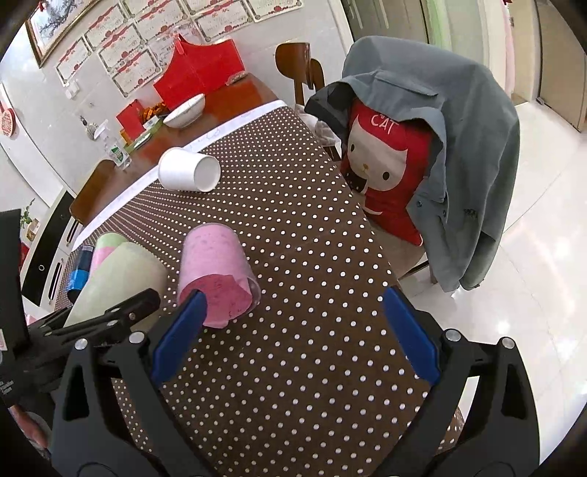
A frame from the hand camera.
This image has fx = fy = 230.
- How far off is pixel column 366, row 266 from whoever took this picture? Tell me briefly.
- Close to 174 mm.
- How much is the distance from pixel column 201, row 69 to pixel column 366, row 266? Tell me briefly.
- 1073 mm or so.
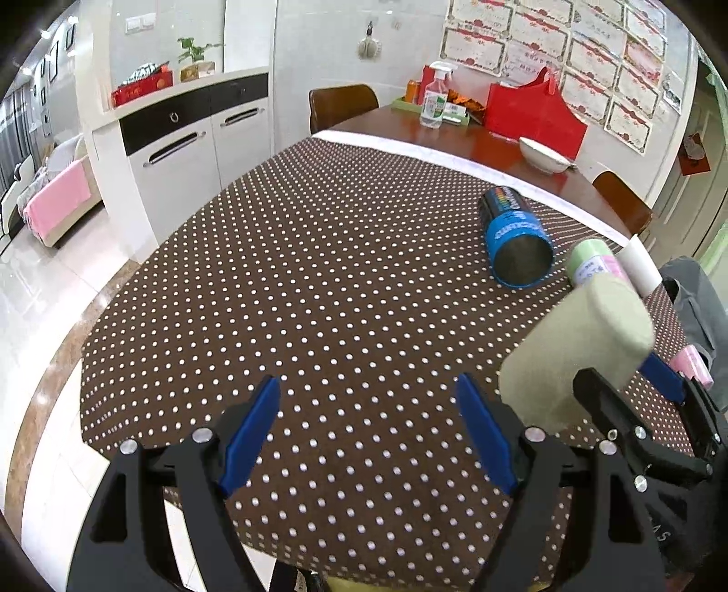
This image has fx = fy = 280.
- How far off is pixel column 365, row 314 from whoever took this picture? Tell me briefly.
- Close to 219 mm.
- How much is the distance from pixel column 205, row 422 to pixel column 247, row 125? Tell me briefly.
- 1456 mm or so.
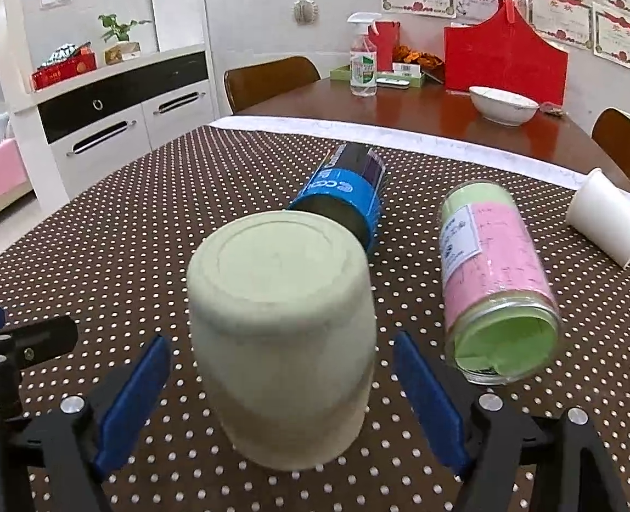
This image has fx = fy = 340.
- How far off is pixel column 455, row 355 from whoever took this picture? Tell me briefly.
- Close to 162 mm.
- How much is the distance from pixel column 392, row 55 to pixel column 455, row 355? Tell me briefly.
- 1133 mm or so.
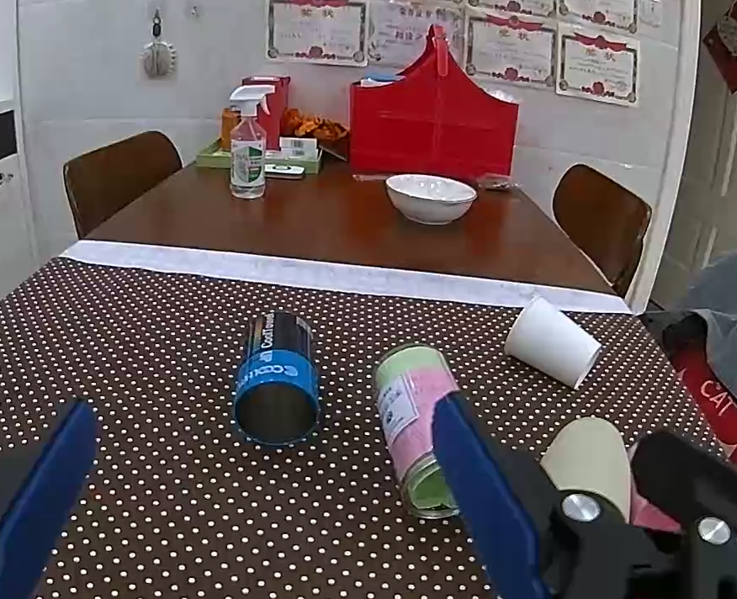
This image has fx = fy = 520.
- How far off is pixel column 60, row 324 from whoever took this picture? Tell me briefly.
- Close to 503 mm.
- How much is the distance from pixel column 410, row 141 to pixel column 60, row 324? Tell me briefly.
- 943 mm or so.
